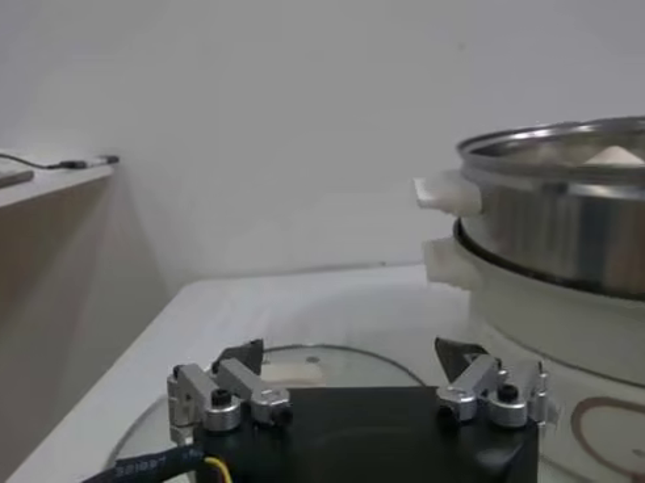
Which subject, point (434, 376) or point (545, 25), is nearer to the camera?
point (434, 376)

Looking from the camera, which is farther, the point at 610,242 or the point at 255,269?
the point at 255,269

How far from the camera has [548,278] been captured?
0.265 meters

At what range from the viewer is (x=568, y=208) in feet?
0.791

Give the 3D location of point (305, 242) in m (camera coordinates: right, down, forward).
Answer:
(-0.028, 0.001, 0.712)

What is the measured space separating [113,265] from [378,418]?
27.95 inches

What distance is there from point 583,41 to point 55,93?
773mm

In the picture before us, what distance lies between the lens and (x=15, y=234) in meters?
0.747

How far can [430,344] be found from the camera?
0.479m

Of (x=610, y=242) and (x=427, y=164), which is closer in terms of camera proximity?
(x=610, y=242)

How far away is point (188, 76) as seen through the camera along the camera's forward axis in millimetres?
643

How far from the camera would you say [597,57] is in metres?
0.583

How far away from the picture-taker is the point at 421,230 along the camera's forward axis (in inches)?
27.14

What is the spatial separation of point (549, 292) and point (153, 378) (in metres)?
0.410

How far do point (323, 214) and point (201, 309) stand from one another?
9.31 inches

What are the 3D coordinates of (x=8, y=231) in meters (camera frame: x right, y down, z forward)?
(-0.542, -0.017, 0.746)

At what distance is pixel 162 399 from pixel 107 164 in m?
0.406

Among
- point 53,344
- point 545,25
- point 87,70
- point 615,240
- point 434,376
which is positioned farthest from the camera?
point 53,344

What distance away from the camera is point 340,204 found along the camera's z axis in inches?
26.99

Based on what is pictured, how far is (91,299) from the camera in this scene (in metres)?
0.778

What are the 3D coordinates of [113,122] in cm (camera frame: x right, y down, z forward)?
(-32.5, -18.5, 67.4)

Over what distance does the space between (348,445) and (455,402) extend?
4.3 cm

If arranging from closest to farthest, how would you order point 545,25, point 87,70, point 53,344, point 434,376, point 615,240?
point 615,240
point 434,376
point 545,25
point 87,70
point 53,344
